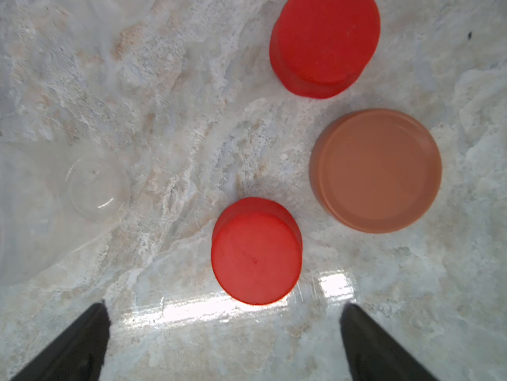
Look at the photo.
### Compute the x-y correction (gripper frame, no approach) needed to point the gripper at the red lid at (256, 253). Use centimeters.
Right by 1.7 cm, down by 4.1 cm.

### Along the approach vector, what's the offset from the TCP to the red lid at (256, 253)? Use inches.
About 2.9 in.

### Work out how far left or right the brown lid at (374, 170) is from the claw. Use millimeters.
Right by 100 mm.

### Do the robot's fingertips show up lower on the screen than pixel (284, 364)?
No.

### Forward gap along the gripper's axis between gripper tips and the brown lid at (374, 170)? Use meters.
About 0.101 m.

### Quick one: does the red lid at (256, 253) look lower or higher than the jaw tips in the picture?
Higher.

